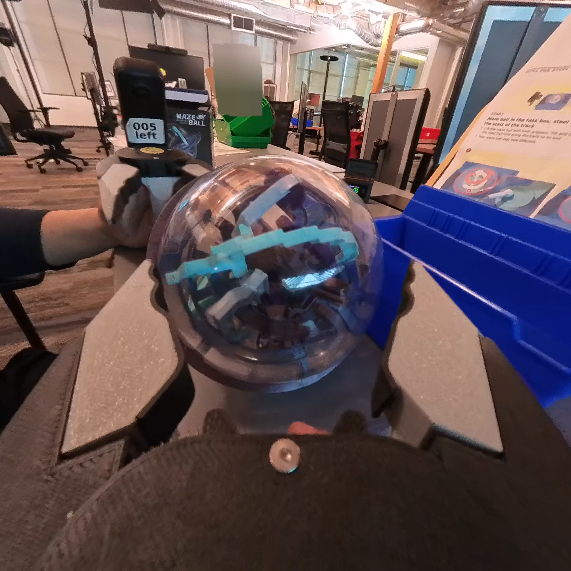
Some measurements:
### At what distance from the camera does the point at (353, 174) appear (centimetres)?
65.3

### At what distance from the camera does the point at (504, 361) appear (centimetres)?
7.5

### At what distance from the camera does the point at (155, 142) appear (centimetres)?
30.3

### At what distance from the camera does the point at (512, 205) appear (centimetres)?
33.1

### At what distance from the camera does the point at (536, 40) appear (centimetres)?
55.2

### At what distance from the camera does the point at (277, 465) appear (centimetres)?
5.1

